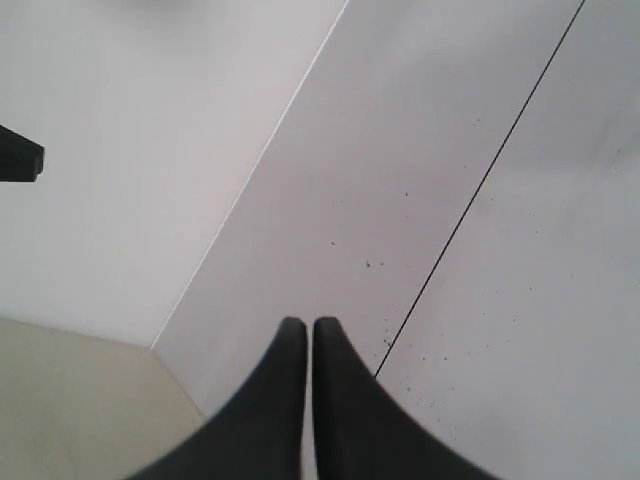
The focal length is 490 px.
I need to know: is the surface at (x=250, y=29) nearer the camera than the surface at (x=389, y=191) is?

No.

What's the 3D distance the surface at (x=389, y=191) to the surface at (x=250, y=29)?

Roughly 38.4 cm.

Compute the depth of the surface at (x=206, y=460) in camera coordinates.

Looks like 6.4 cm.

